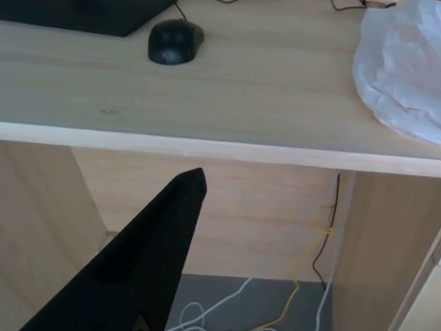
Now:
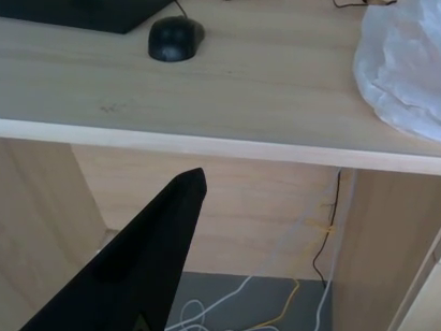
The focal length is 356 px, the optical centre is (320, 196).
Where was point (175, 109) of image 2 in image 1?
[175, 111]
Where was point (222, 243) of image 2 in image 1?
[222, 245]
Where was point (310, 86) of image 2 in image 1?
[309, 89]
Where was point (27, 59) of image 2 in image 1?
[27, 62]
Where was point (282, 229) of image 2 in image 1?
[282, 231]
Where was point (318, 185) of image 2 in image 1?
[317, 187]
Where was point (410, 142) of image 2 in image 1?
[409, 144]
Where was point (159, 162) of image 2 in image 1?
[159, 164]
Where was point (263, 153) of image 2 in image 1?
[262, 155]
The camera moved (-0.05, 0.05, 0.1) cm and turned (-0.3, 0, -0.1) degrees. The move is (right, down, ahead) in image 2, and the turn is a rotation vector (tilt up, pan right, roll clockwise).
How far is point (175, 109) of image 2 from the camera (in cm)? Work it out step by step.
Same point in image 1: (175, 111)
Lens distortion: small
With the camera's turn undone = (175, 111) rotated by (0.3, 0, 0.1) degrees = (175, 109)
Shift in x = 175 - 175 = 0 px, too small to triangulate
Estimated depth ≈ 31.9 cm
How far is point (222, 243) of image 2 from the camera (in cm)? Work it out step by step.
Same point in image 1: (222, 245)
Lens distortion: small
With the camera's turn undone = (222, 245) rotated by (0.3, 0, 0.1) degrees = (222, 243)
Shift in x = 222 - 222 = 0 px, too small to triangulate
Estimated depth ≈ 109.7 cm
